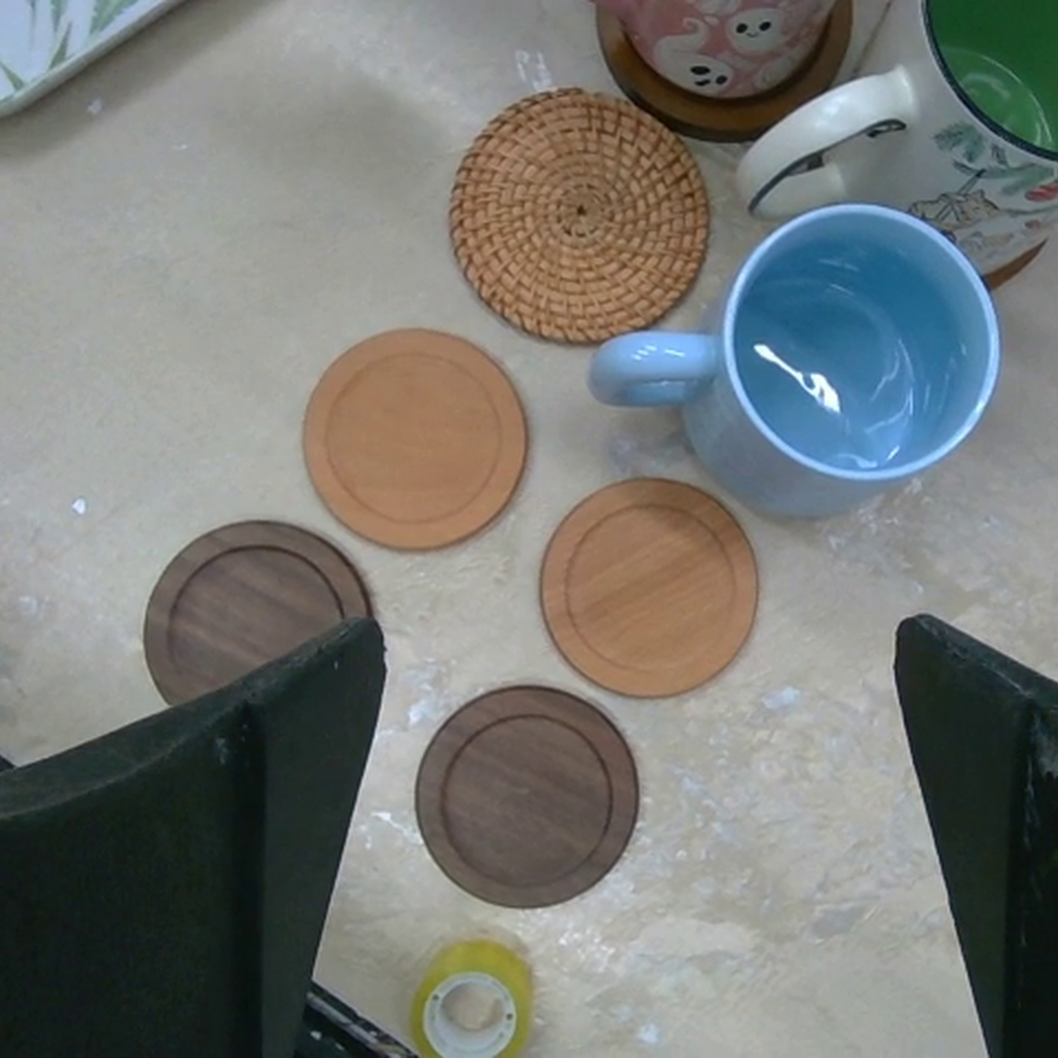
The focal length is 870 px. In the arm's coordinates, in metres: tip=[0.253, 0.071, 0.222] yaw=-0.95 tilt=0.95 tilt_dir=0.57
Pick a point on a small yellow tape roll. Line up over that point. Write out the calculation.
Small yellow tape roll: pixel (481, 975)
Going straight down, the gripper lands at: (609, 608)
Gap right in the picture: about -0.050 m
Gap up in the picture: about -0.144 m
Picture right, in the arm's axes = (cos(yaw), sin(yaw)) = (cos(-0.95), sin(-0.95)) = (0.582, -0.813)
Picture up, in the arm's axes = (-sin(yaw), cos(yaw)) = (0.813, 0.582)
Move = gap right * picture right + gap up * picture up = -0.050 * (0.582, -0.813) + (-0.144) * (0.813, 0.582) = (-0.146, -0.043) m
Goal = tip + move = (0.253, 0.071) + (-0.146, -0.043) = (0.107, 0.028) m
Length of the move = sqrt((-0.146)^2 + (-0.043)^2) = 0.152 m
Lined up to begin with (within 0.02 m)? 0.152 >= 0.02, so no
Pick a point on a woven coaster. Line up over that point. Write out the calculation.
Woven coaster: pixel (578, 208)
Going straight down, the gripper lands at: (609, 608)
Gap right in the picture: about -0.013 m
Gap up in the picture: about 0.167 m
Picture right, in the arm's axes = (cos(yaw), sin(yaw)) = (cos(-0.95), sin(-0.95)) = (0.582, -0.813)
Picture up, in the arm's axes = (-sin(yaw), cos(yaw)) = (0.813, 0.582)
Move = gap right * picture right + gap up * picture up = -0.013 * (0.582, -0.813) + 0.167 * (0.813, 0.582) = (0.128, 0.108) m
Goal = tip + move = (0.253, 0.071) + (0.128, 0.108) = (0.381, 0.179) m
Length of the move = sqrt(0.128^2 + 0.108^2) = 0.167 m
Lined up to begin with (within 0.02 m)? 0.167 >= 0.02, so no
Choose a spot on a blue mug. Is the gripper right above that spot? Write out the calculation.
Blue mug: pixel (843, 369)
Going straight down, the gripper lands at: (609, 608)
Gap right in the picture: about 0.097 m
Gap up in the picture: about 0.099 m
Picture right, in the arm's axes = (cos(yaw), sin(yaw)) = (cos(-0.95), sin(-0.95)) = (0.582, -0.813)
Picture up, in the arm's axes = (-sin(yaw), cos(yaw)) = (0.813, 0.582)
Move = gap right * picture right + gap up * picture up = 0.097 * (0.582, -0.813) + 0.099 * (0.813, 0.582) = (0.137, -0.021) m
Goal = tip + move = (0.253, 0.071) + (0.137, -0.021) = (0.390, 0.050) m
Length of the move = sqrt(0.137^2 + (-0.021)^2) = 0.139 m
Lined up (within 0.02 m)? 0.139 >= 0.02, so no
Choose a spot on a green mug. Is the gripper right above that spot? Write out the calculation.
Green mug: pixel (979, 166)
Going straight down, the gripper lands at: (609, 608)
Gap right in the picture: about 0.112 m
Gap up in the picture: about 0.138 m
Picture right, in the arm's axes = (cos(yaw), sin(yaw)) = (cos(-0.95), sin(-0.95)) = (0.582, -0.813)
Picture up, in the arm's axes = (-sin(yaw), cos(yaw)) = (0.813, 0.582)
Move = gap right * picture right + gap up * picture up = 0.112 * (0.582, -0.813) + 0.138 * (0.813, 0.582) = (0.177, -0.011) m
Goal = tip + move = (0.253, 0.071) + (0.177, -0.011) = (0.430, 0.060) m
Length of the move = sqrt(0.177^2 + (-0.011)^2) = 0.177 m
Lined up (within 0.02 m)? 0.177 >= 0.02, so no
